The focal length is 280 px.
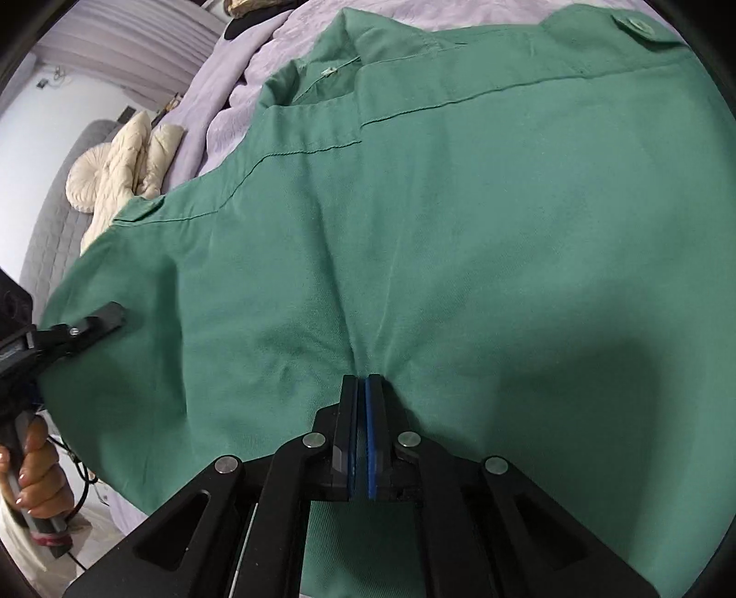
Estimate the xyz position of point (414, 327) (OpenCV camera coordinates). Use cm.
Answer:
(2.0, 0.5, 10.4)

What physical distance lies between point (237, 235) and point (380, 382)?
0.13 m

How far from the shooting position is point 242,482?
63 millimetres

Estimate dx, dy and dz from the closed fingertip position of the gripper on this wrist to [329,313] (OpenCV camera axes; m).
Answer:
(-0.014, -0.037, -0.008)

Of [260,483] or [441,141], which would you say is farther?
[441,141]

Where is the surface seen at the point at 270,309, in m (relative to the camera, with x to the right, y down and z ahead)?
(-0.044, -0.002, 0.136)

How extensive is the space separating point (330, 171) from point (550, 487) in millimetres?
171

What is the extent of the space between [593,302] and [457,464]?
0.224 feet

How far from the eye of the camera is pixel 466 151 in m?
0.10

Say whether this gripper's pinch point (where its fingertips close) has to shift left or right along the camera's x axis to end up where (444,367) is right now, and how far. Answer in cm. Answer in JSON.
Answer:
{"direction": "right", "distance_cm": 2.9}

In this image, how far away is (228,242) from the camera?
0.17 metres

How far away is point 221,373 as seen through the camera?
0.15 metres

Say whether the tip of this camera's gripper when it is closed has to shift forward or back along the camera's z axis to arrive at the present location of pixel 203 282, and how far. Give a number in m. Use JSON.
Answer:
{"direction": "forward", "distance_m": 0.042}

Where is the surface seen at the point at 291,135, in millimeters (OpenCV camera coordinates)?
(-44, -114, 152)

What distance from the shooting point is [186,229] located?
0.645ft

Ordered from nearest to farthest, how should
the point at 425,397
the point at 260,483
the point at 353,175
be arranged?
the point at 260,483, the point at 425,397, the point at 353,175

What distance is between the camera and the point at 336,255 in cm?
12.6

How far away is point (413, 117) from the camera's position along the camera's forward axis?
118mm

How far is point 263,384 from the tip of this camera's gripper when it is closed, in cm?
4.9

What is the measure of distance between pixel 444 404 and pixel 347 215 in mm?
92

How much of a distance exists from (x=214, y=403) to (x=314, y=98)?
0.684 feet

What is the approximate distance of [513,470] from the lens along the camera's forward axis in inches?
2.41

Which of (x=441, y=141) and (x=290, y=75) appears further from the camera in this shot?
(x=290, y=75)

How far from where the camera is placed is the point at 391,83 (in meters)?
0.13

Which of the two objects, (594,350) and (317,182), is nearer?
(594,350)

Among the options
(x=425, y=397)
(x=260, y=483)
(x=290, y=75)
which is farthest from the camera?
(x=290, y=75)

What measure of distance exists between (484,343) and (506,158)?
0.08m
